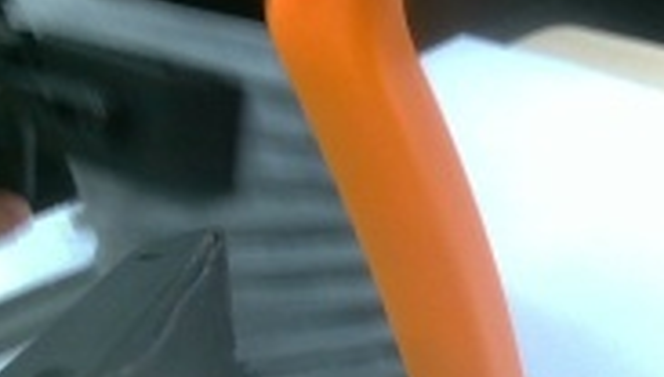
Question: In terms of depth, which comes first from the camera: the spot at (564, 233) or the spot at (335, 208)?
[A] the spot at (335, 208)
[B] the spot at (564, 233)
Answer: A

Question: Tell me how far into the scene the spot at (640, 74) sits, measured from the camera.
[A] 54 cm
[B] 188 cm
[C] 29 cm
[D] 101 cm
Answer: A

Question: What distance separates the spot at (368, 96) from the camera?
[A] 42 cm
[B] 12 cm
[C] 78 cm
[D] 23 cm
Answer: B

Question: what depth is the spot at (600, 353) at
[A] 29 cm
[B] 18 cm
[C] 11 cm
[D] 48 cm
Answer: A

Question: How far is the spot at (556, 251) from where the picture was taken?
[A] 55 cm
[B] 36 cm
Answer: B

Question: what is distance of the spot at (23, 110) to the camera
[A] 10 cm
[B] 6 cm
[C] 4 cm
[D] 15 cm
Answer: D

